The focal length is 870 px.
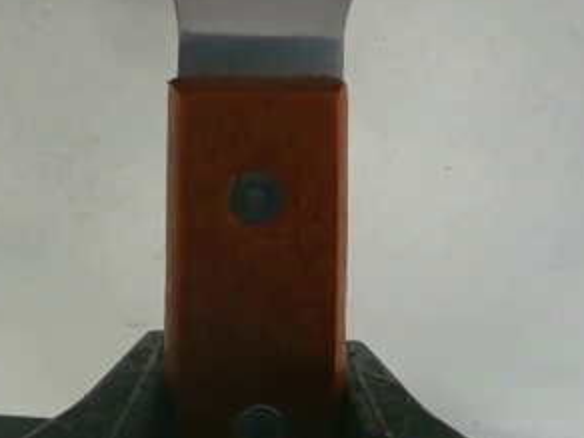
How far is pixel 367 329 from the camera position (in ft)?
1.108

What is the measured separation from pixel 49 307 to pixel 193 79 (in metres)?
0.166

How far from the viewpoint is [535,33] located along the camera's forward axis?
0.813 feet

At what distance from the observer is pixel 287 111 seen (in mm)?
115

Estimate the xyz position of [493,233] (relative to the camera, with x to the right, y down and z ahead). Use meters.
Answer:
(0.073, 0.005, 0.318)

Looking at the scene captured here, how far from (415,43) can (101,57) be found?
8.5cm

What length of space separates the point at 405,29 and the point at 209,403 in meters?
0.143

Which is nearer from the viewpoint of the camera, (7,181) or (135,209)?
(7,181)

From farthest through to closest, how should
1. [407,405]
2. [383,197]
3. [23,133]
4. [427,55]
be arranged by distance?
1. [383,197]
2. [427,55]
3. [23,133]
4. [407,405]

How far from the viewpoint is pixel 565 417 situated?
48.2cm

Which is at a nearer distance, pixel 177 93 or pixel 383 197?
pixel 177 93

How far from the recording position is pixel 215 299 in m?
0.115

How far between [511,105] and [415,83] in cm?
3.9

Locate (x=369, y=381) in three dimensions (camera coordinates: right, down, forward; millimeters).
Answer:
(10, 22, 116)

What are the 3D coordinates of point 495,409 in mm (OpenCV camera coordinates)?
(103, 97, 441)

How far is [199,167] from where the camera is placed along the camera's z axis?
114 mm

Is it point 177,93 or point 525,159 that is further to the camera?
point 525,159

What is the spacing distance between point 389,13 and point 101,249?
10.5 centimetres

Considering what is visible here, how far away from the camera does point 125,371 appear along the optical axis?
12.0 cm

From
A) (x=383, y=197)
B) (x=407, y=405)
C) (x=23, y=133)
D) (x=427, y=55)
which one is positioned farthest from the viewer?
(x=383, y=197)

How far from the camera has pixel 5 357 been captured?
27.4 cm

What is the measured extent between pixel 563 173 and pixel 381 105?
91mm

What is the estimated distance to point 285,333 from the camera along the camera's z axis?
0.115m
